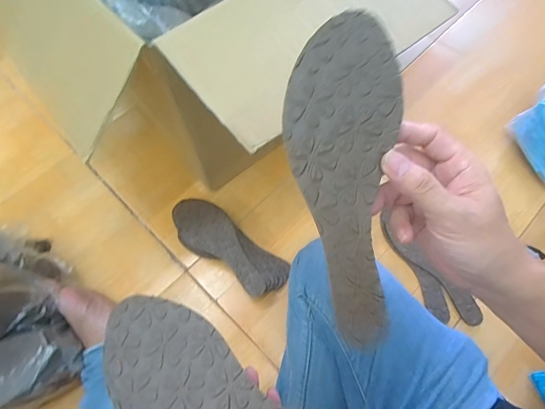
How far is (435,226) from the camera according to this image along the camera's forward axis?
0.790 ft

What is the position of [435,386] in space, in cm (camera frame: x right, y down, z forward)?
(19.8, 22.1, 44.5)

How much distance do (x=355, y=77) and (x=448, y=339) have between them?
1.277ft

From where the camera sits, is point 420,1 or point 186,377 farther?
point 420,1

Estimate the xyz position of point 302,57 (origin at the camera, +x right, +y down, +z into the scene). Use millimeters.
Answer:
(20, -101, 252)

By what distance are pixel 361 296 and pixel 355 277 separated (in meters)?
0.013

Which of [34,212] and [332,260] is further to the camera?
[34,212]

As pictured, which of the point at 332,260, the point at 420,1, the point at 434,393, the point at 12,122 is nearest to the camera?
the point at 332,260

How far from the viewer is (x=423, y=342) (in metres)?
0.467

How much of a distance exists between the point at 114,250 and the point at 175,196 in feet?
0.515

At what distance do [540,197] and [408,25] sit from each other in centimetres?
45.2

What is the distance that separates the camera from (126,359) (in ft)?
0.921

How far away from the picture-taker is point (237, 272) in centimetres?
62.0

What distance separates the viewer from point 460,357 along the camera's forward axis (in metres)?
0.469

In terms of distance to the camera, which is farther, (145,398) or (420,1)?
(420,1)

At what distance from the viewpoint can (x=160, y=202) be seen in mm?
749

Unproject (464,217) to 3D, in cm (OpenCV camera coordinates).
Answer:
(12.0, 0.8, 23.0)

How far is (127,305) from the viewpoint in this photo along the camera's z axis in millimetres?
297

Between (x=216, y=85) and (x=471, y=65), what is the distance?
0.693 meters

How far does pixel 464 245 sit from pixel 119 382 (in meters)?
0.262

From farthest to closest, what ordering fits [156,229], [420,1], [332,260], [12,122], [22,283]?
[12,122]
[156,229]
[22,283]
[420,1]
[332,260]

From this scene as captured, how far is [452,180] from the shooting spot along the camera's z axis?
9.86 inches

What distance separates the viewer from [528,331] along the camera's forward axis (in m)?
0.271
